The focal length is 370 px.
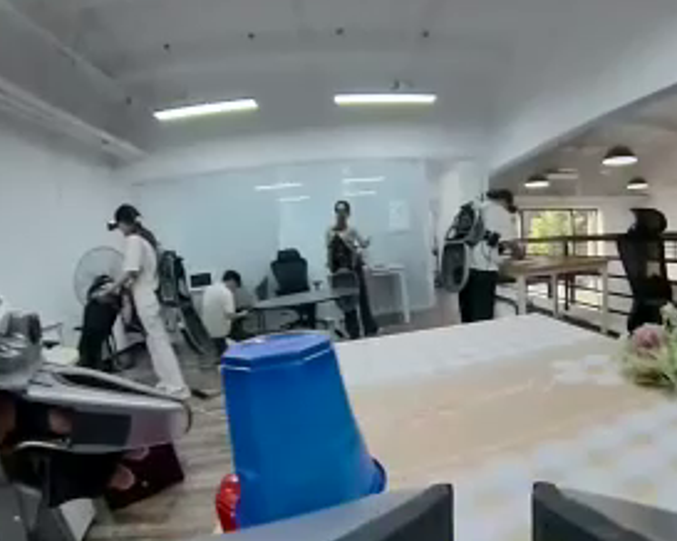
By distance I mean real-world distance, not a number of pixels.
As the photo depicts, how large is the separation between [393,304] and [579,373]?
4.21 m

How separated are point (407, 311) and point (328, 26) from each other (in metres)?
3.52

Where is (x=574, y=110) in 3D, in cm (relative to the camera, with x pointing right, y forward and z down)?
(215.4, 304.4, -166.2)

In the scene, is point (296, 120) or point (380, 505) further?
point (296, 120)

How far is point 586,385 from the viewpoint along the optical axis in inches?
20.41

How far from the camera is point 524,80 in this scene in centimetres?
388.8

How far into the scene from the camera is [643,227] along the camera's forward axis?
165.1 cm

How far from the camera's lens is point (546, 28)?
3.24 metres

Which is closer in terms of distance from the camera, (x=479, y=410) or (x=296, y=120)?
(x=479, y=410)

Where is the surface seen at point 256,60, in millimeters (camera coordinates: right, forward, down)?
(-1137, 4665, -2546)

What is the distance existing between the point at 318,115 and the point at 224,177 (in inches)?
57.39

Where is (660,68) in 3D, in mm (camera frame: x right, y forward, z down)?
(2141, 1872, -1590)

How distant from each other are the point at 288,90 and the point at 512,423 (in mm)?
5277

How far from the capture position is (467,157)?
5.03 metres

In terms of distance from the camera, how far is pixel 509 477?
34.9 centimetres

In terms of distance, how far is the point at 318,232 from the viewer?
5.13 m

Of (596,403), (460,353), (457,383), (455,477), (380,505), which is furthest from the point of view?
(460,353)

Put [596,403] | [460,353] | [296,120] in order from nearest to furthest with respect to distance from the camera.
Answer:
[596,403], [460,353], [296,120]

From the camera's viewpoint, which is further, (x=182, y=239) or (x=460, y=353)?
(x=182, y=239)

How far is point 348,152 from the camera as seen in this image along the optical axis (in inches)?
200.57

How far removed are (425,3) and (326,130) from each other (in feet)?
6.71

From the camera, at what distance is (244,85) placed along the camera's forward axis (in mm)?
4944

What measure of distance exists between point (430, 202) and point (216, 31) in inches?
131.47
